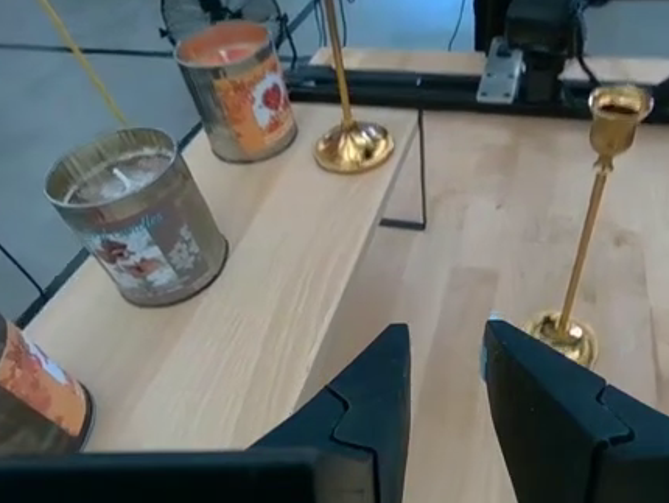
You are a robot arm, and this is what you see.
Operator: Would pushing the gold cup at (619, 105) to the left, as seen from the camera, move it toward the orange-filled jar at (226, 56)?
A. no
B. yes
Robot: B
Operator: Compared with the orange-filled jar, which side edge of the frame is the gold cup farther from, left or right?
A. left
B. right
Robot: A
